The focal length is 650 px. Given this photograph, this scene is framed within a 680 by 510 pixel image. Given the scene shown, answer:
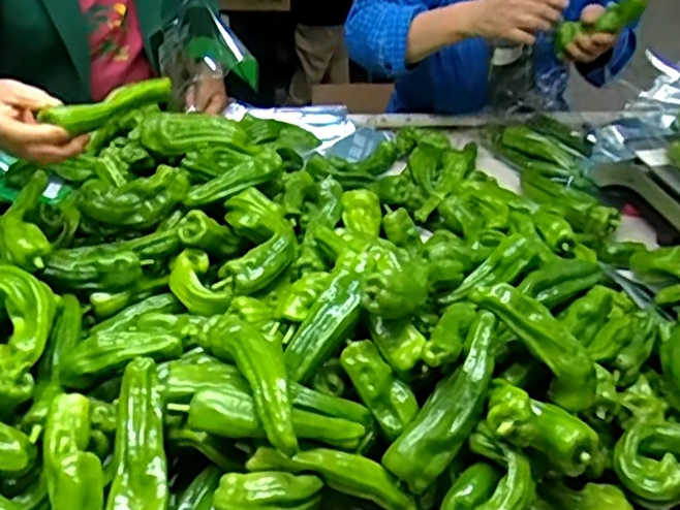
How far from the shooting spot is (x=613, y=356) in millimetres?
648

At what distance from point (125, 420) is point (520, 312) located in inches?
13.70

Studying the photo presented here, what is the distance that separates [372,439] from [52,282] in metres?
0.372

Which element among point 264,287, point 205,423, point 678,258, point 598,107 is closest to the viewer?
point 205,423

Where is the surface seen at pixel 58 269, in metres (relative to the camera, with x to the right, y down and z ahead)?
(-0.295, 0.016, 0.682)

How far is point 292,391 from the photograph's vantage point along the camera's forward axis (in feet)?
1.746

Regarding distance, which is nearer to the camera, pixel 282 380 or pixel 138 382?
pixel 282 380

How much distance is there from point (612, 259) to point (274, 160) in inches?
19.30

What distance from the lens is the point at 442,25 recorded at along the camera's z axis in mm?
1000

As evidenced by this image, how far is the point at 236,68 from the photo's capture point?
43.75 inches

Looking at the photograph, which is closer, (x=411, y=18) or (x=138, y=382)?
(x=138, y=382)

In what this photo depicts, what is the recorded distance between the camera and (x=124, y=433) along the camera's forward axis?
1.773ft

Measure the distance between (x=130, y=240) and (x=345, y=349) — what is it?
0.351 metres

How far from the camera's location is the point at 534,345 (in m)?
0.562

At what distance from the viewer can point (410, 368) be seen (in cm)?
56.1

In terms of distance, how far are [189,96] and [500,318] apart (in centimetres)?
74.6

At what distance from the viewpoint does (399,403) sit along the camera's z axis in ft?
1.857

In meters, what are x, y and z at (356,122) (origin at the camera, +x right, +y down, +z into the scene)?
(0.030, -0.247, 1.212)

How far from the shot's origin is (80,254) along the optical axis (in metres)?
0.749

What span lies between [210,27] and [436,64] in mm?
399

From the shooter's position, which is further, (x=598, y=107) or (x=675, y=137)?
(x=598, y=107)

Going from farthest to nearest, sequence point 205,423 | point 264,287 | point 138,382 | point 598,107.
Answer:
1. point 598,107
2. point 264,287
3. point 138,382
4. point 205,423

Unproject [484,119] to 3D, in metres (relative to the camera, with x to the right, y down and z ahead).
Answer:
(0.267, -0.252, 1.208)
